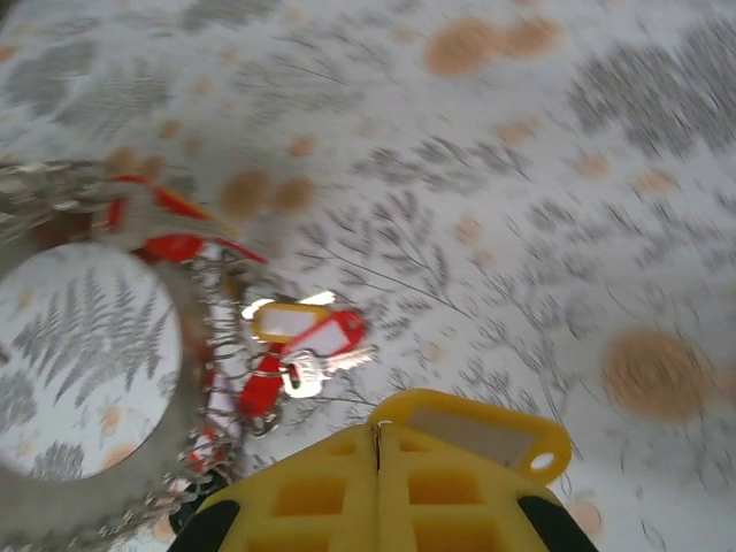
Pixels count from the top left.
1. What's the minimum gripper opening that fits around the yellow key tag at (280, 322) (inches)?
0.8 in.
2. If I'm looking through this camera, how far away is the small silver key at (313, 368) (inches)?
9.6 in.
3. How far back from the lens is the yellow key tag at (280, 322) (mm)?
258 mm.
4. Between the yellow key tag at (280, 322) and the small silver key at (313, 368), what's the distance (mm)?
35 mm.
